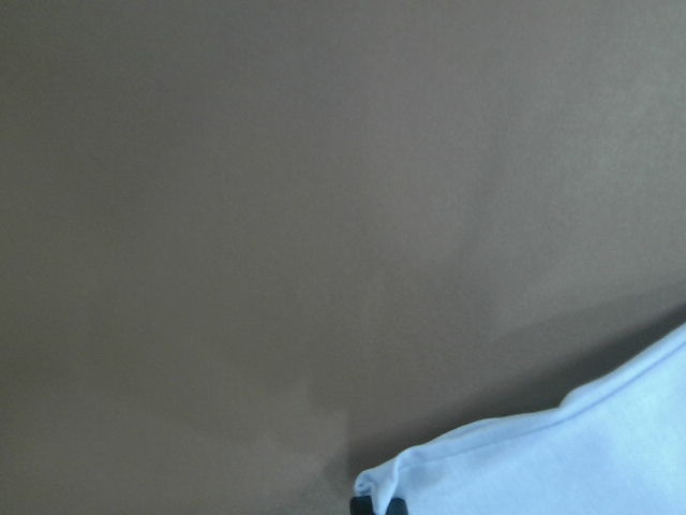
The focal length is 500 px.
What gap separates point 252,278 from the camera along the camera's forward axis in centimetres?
16.5

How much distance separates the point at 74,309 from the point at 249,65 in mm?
98

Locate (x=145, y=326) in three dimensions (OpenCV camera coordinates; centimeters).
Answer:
(-6.5, 2.2, 16.4)

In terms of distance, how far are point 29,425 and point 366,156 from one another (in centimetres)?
14.2

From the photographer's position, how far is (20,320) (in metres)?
0.162

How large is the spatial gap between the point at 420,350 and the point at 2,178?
0.148 meters

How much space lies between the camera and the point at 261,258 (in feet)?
0.542

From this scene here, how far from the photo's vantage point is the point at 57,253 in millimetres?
162

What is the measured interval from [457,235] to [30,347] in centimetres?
14.5

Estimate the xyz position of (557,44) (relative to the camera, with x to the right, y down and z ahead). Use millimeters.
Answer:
(72, -72, 167)

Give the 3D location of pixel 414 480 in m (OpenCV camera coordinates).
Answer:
(0.023, 0.072, 0.164)

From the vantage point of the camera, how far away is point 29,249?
16.1 centimetres

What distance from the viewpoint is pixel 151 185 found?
0.163 meters

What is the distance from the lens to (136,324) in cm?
16.4

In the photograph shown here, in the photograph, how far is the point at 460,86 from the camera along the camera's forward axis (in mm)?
166

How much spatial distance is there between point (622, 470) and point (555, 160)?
4.27 inches

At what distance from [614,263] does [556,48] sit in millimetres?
75

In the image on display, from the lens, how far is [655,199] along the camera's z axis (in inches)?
6.70
